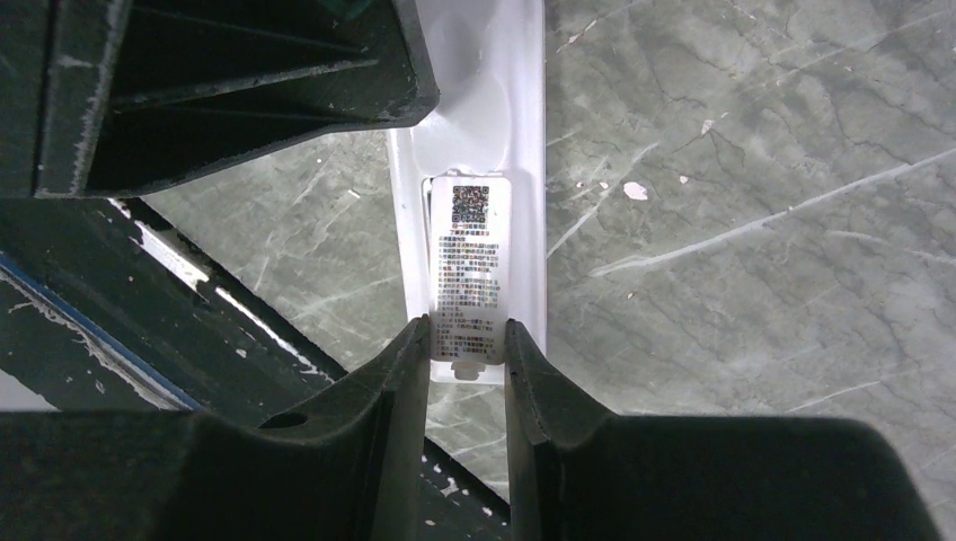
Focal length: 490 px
Would the labelled battery cover at 469,228 go between two walls 1 centimetre apart? (yes/no)
Answer: No.
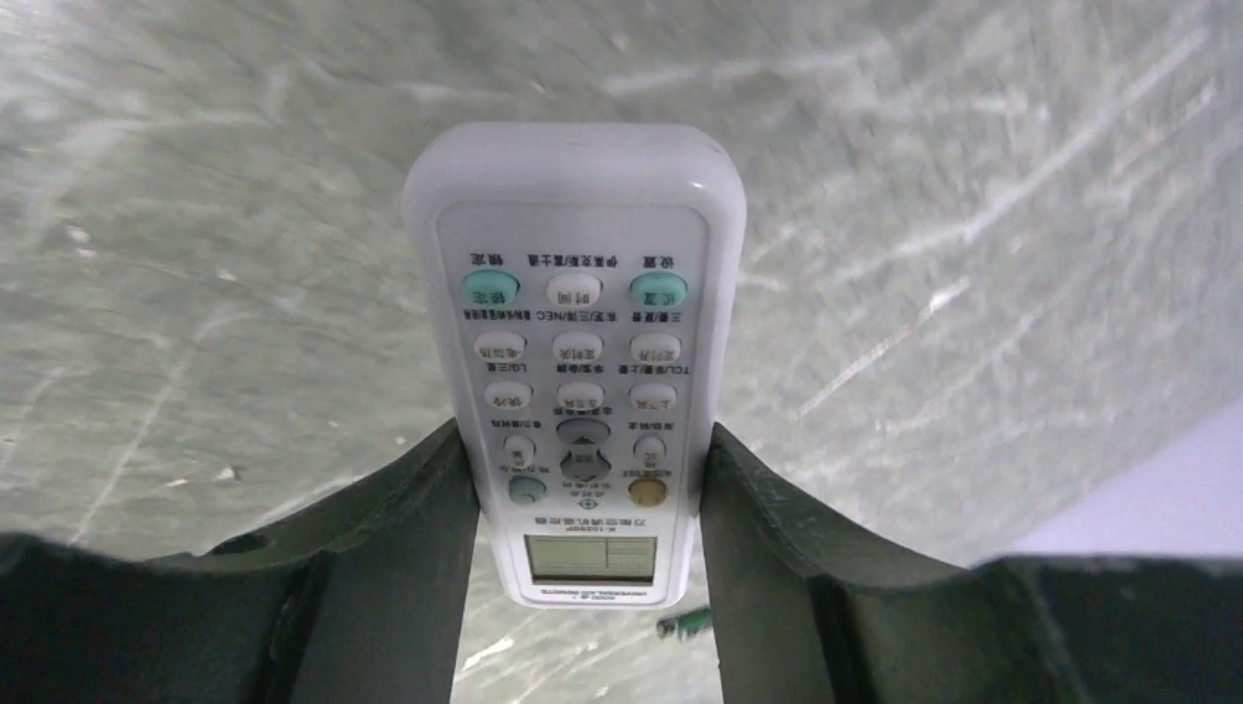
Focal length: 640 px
Would the remote control go between two walls 2.6 centimetres apart? (yes/no)
Answer: No.
